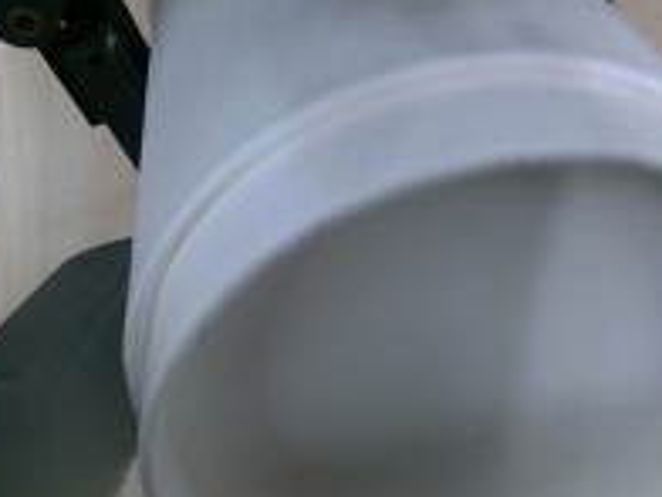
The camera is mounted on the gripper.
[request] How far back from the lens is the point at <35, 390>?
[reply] Its depth is about 65 mm.
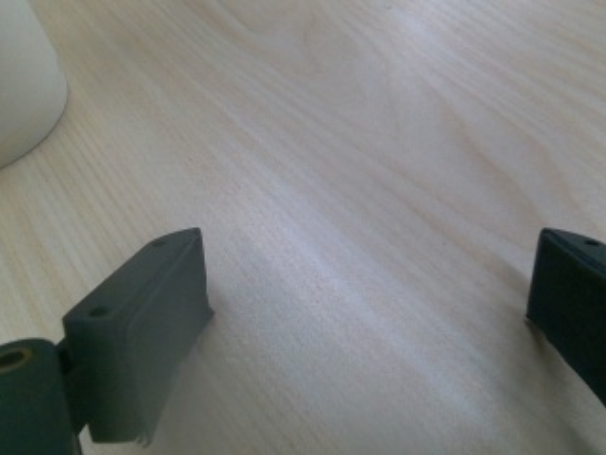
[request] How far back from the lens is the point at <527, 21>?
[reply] Its depth is about 150 mm.
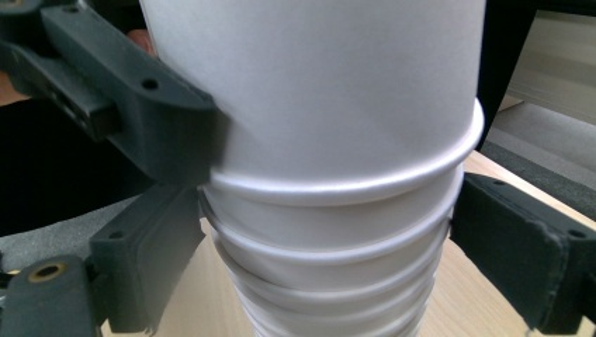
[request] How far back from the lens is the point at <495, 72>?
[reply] Its depth is about 1055 mm.
